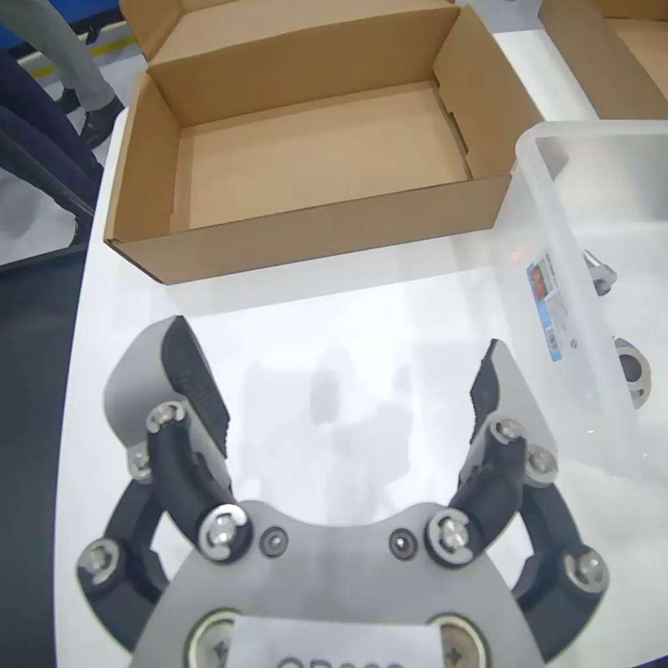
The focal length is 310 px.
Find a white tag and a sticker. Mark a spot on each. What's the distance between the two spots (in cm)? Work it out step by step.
White tag: pixel (261, 643), depth: about 4.8 cm
Sticker: pixel (549, 298), depth: about 17.2 cm
Gap across the image: about 15.2 cm
Depth gap = 17.2 - 4.8 = 12.4 cm
Straight-line distance = sqrt(gap across the image^2 + depth gap^2) = sqrt(15.2^2 + 12.4^2) = 19.6 cm
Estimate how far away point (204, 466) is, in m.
0.082
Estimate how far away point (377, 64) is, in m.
0.307
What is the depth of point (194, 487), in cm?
7.1
